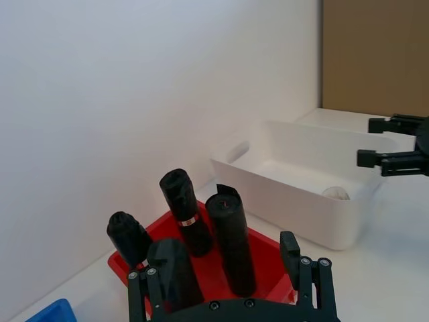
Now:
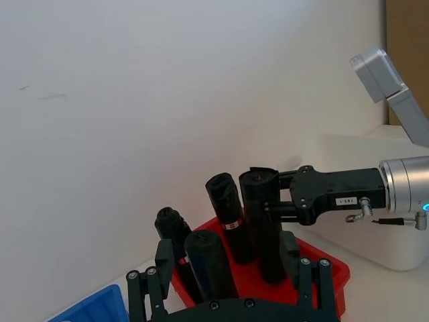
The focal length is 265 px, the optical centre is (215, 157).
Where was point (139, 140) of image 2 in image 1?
[77, 134]
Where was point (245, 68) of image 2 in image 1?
[193, 52]
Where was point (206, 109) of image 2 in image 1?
[152, 96]
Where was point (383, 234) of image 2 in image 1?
[328, 221]
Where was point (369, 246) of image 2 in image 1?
[314, 231]
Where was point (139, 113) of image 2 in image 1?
[75, 103]
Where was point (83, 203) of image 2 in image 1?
[12, 211]
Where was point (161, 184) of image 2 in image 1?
[107, 180]
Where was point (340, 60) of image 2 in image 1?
[283, 45]
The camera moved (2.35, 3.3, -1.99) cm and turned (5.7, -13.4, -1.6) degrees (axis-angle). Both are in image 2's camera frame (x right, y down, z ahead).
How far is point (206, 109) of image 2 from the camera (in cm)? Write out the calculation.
Same point in image 1: (152, 96)
Lens distortion: small
Corrected for the turn = (152, 96) rotated by (-5.7, 13.4, 1.6) degrees = (217, 124)
Shift in y = 124 − 109 = 15 px
Pixels from centre = 124 − 157 = -33 px
Depth = (focal length × move down − pixels from centre × move ahead) ÷ shift = (265 × 3.3 − (-33) × (-1.99)) ÷ 15 = (874.5 − 65.67) ÷ 15 = 808.83 ÷ 15 = 53.9 cm
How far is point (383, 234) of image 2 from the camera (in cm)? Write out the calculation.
Same point in image 1: (328, 221)
Lens distortion: small
Corrected for the turn = (328, 221) rotated by (-5.7, 13.4, 1.6) degrees = (414, 266)
Shift in y = 266 − 234 = 32 px
Pixels from centre = 266 − 157 = 109 px
Depth = (focal length × move down − pixels from centre × move ahead) ÷ shift = (265 × 3.3 − 109 × (-1.99)) ÷ 32 = (874.5 − (-216.91)) ÷ 32 = 1091.41 ÷ 32 = 34.1 cm
